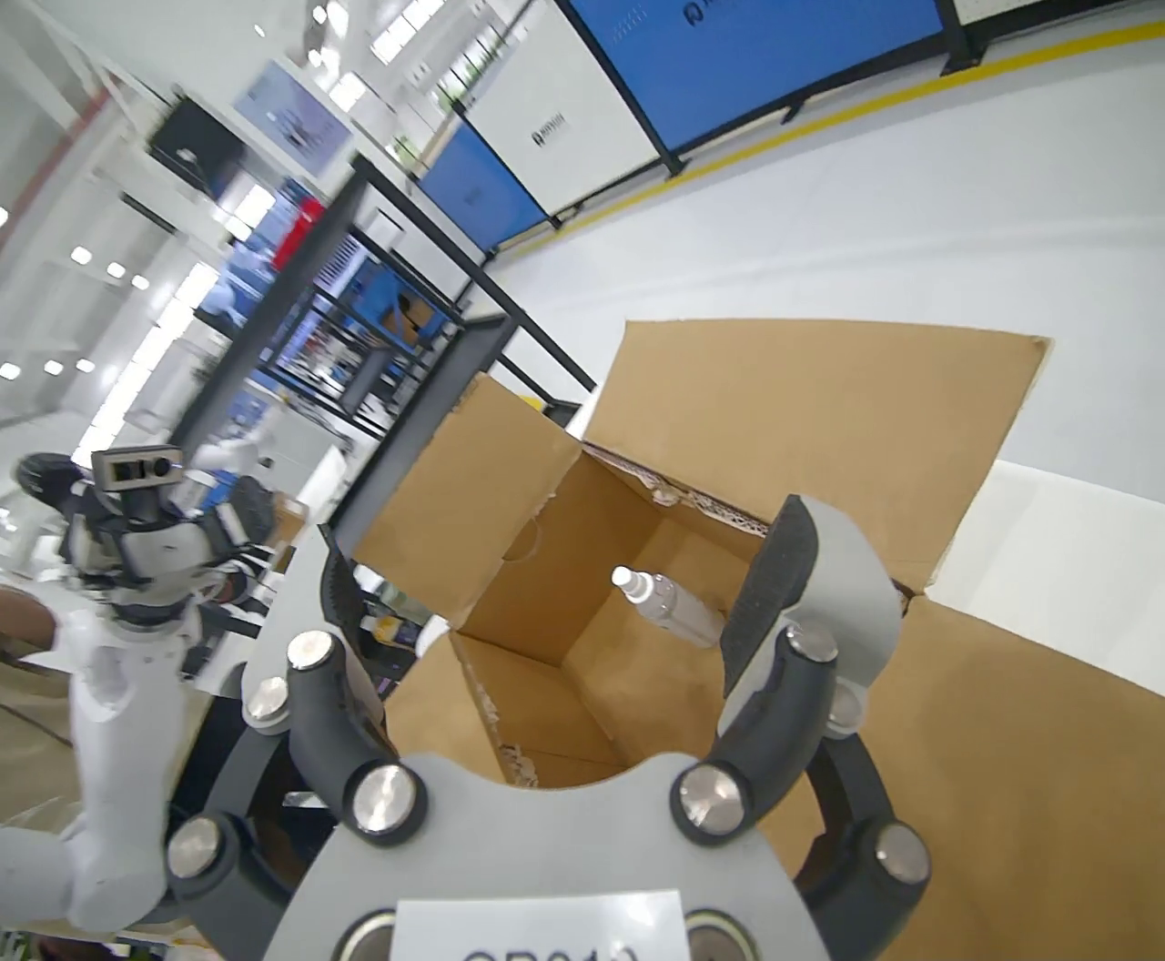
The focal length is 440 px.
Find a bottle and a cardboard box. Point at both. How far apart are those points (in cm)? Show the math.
Bottle: at (657, 595), depth ≈ 33.7 cm
Cardboard box: at (520, 499), depth ≈ 43.4 cm
Gap in the image plane ≈ 13.6 cm
Depth gap = 43.4 - 33.7 = 9.7 cm
Distance = √(gap in the image plane² + depth gap²) = √(13.6² + 9.7²) = 16.7 cm
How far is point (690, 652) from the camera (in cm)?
41.1
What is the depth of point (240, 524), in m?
0.356
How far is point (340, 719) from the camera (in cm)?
6.7
